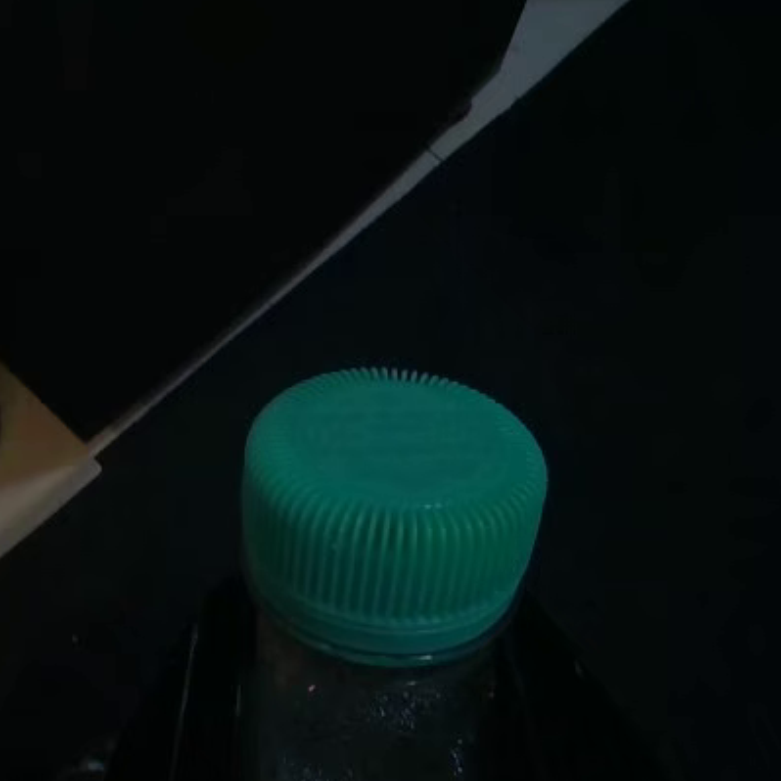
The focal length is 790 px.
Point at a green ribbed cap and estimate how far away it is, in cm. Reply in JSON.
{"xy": [394, 484], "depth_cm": 6.7}
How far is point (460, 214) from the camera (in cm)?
75.4
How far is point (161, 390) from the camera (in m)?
0.703
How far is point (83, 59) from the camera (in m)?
0.347
